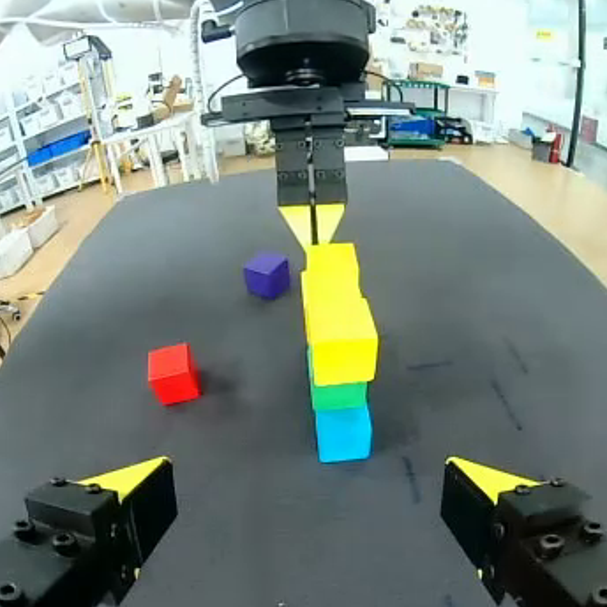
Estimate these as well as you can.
Side to side, the width of the yellow cube at pixel (x=339, y=327) is about 31 millimeters.
Measured across, the small purple cube at pixel (x=265, y=274) comes to 41 millimeters.
Relative to the camera, the yellow cube at pixel (x=339, y=327) sits at a depth of 172 millimeters.
Seen from the camera, of the small purple cube at pixel (x=265, y=274) and the small red cube at pixel (x=175, y=382) the further one is the small purple cube.
